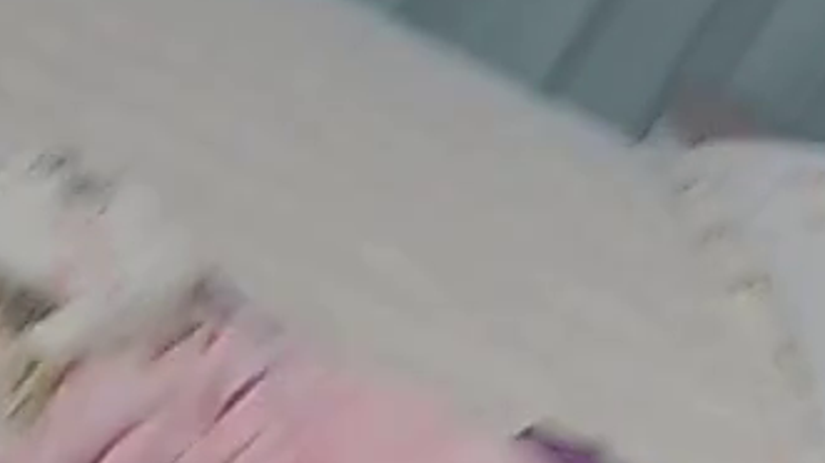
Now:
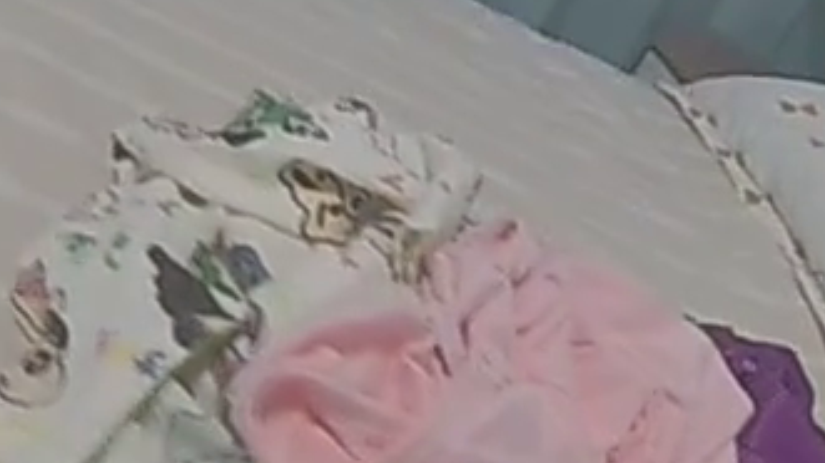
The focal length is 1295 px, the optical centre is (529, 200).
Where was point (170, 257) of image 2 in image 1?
out of view
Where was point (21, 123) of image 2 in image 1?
out of view
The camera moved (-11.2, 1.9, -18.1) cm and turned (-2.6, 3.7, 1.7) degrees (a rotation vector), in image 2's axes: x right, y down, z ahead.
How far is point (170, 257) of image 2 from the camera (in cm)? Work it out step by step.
In image 1: out of view, so can't triangulate
Depth by eye ≈ 47.5 cm
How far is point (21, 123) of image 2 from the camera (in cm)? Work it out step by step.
In image 1: out of view, so can't triangulate
Depth by eye ≈ 60.6 cm
